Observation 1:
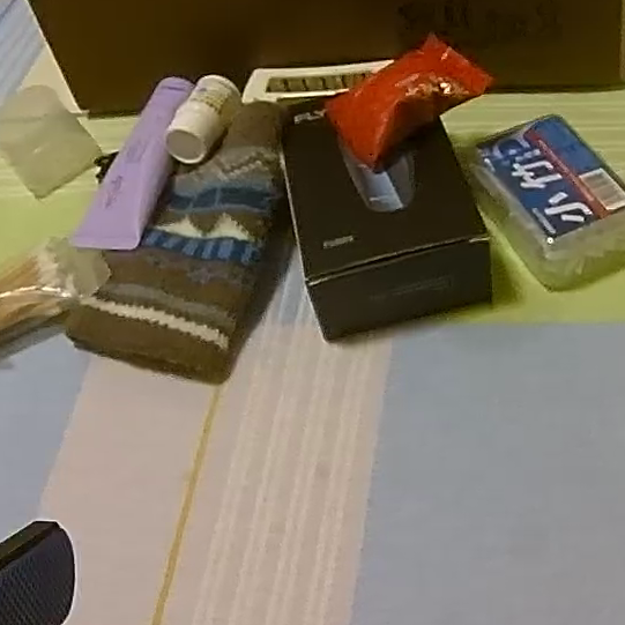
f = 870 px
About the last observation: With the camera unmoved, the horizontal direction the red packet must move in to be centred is left.
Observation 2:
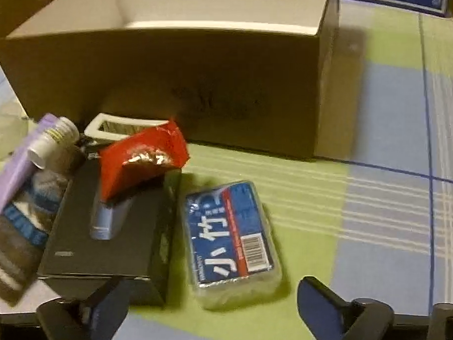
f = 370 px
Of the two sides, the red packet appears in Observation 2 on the left.
